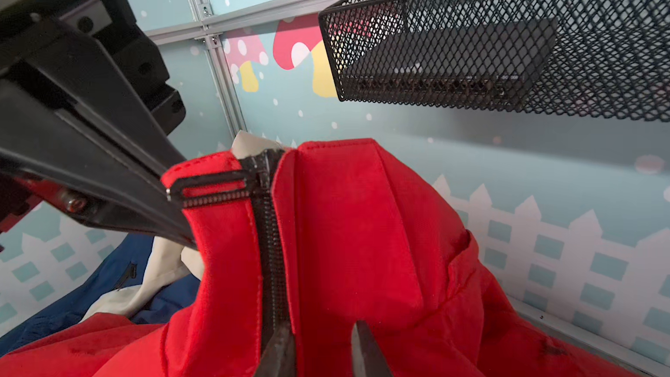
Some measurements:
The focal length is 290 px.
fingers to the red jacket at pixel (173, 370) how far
Around 5.7 centimeters to the red jacket at pixel (173, 370).

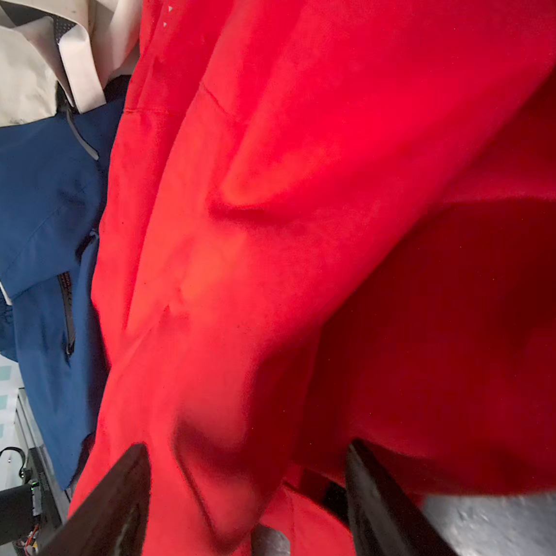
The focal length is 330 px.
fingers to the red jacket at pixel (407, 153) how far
Around 8.6 centimeters to the red jacket at pixel (407, 153).

